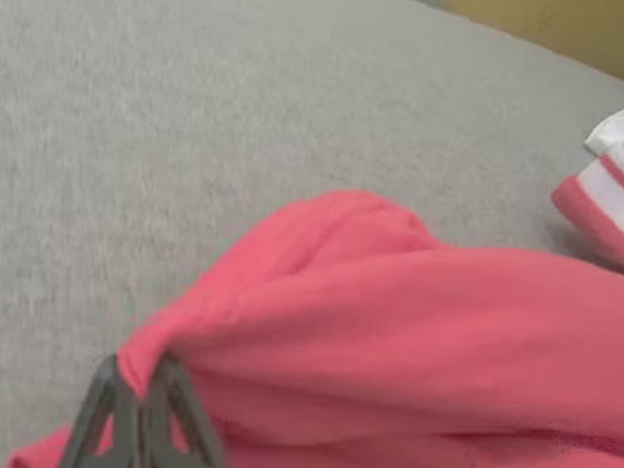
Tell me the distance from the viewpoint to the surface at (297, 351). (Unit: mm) 128
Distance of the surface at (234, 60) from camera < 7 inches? No
